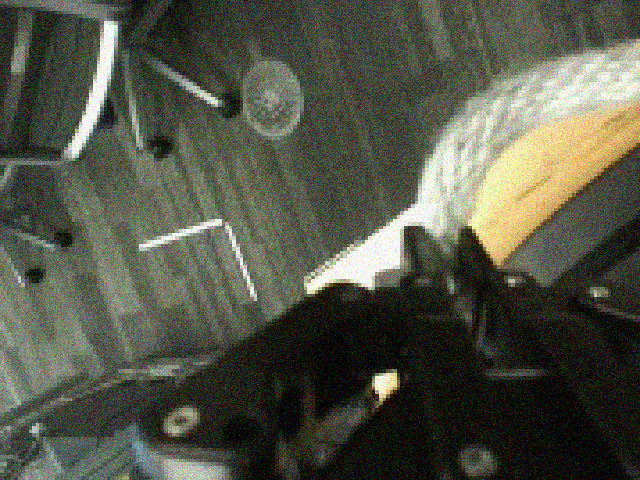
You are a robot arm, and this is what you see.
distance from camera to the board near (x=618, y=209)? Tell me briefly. The depth is 23.4 centimetres.
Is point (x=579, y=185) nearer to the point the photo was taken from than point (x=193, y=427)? No.
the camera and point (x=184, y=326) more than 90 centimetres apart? Yes.
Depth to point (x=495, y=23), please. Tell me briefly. Roughly 116.2 centimetres from the viewpoint.
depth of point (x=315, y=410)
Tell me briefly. Around 10.7 centimetres.
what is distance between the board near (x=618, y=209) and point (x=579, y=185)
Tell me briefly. About 3.0 centimetres.
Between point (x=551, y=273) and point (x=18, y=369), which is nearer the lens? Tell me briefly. Point (x=551, y=273) is nearer the lens.
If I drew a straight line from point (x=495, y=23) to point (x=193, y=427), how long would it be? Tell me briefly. roughly 129.6 centimetres
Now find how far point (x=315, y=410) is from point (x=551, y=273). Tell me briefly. Around 19.6 centimetres.
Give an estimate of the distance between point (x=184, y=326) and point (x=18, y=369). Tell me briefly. About 129.3 centimetres, straight-line.
